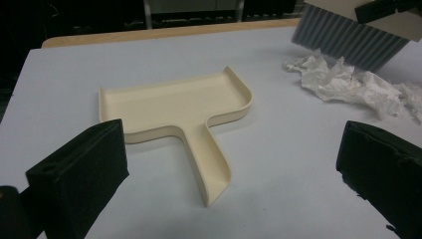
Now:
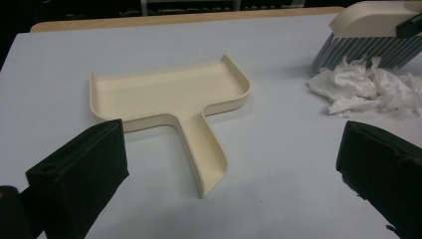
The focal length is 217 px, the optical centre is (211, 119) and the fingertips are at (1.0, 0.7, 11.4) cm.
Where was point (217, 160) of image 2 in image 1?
[221, 170]
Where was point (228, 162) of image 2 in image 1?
[231, 172]
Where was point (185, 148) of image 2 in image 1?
[190, 159]
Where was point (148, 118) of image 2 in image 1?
[155, 129]
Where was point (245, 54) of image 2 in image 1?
[247, 65]
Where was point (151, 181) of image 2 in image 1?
[158, 190]
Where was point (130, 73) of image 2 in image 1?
[137, 86]
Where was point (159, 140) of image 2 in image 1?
[165, 151]
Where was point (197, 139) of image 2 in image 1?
[201, 149]
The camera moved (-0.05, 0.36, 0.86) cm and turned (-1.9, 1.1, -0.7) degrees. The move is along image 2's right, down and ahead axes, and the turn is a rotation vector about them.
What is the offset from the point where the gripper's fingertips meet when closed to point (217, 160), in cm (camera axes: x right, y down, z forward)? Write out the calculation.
Match in image 1: (221, 170)
Lens distortion: small
Without the rotation = (221, 170) rotated by (1.9, -1.1, 0.7) degrees = (216, 163)
Shift in y = 163 - 160 = 3 px, too small to triangulate
Estimated depth ≈ 19.0 cm
Right of the camera = (x - centre x) * depth / focal length = (217 - 211) * 19.0 / 217 = 0.5 cm
Down from the camera = (y - centre y) * depth / focal length = (160 - 119) * 19.0 / 217 = 3.6 cm
From the fingertips = (right, down, depth) - fingertips = (0.5, 3.6, 19.0) - (1.0, 0.7, 11.4) = (-0.5, 2.9, 7.6) cm
Between the fingers? no
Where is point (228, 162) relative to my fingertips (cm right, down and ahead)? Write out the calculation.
Match in image 1: (231, 172)
Lens distortion: small
Without the rotation = (231, 172) rotated by (1.9, -1.1, 0.7) degrees = (226, 165)
Shift in y = 165 - 162 = 3 px, too small to triangulate
Estimated depth ≈ 17.8 cm
Right of the camera = (x - centre x) * depth / focal length = (228 - 211) * 17.8 / 217 = 1.4 cm
Down from the camera = (y - centre y) * depth / focal length = (162 - 119) * 17.8 / 217 = 3.5 cm
From the fingertips = (right, down, depth) - fingertips = (1.4, 3.5, 17.8) - (1.0, 0.7, 11.4) = (0.4, 2.8, 6.4) cm
Between the fingers? no
